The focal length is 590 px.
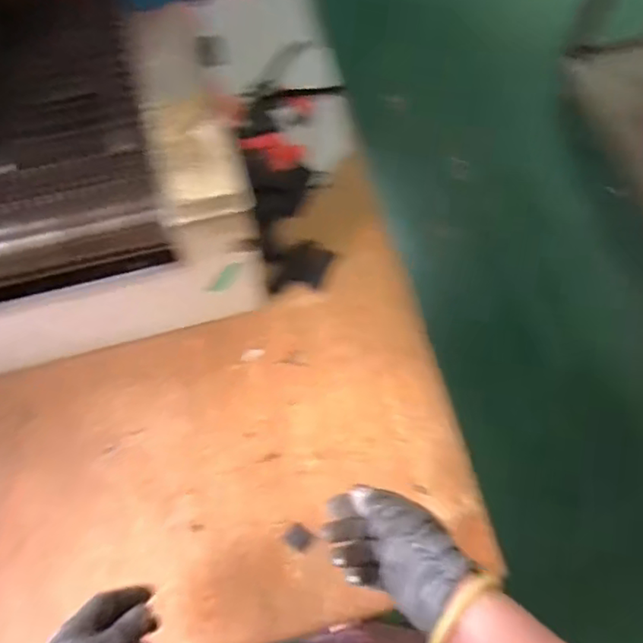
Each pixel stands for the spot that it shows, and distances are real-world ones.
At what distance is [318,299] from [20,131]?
0.374m

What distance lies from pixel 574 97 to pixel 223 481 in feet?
5.540

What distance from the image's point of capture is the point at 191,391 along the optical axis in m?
0.711

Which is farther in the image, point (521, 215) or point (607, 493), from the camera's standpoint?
point (521, 215)

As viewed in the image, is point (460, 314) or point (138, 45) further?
point (460, 314)

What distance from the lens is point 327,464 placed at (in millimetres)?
667

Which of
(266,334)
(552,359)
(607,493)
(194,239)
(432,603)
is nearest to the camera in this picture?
(432,603)

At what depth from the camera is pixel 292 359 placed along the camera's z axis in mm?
716

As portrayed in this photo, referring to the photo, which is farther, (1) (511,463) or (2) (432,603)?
(1) (511,463)

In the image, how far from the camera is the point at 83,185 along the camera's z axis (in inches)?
23.41

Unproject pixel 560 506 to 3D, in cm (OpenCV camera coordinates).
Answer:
(71.6, 55.5, 175.5)

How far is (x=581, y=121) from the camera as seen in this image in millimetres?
1806

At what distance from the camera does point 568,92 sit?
1814mm

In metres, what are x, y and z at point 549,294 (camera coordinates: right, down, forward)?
(0.746, -0.088, 1.913)

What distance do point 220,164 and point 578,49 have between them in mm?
1600

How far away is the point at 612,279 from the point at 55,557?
163.9 cm

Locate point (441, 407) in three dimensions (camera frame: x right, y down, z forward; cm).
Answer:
(14.3, 10.1, 69.5)

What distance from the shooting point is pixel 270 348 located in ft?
2.368

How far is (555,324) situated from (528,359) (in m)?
0.146

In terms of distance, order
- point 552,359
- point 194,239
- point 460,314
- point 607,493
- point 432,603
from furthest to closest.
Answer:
point 460,314, point 552,359, point 607,493, point 194,239, point 432,603

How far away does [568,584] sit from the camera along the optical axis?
66.34 inches

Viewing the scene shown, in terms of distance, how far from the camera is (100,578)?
0.621 metres

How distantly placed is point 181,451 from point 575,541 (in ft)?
4.740
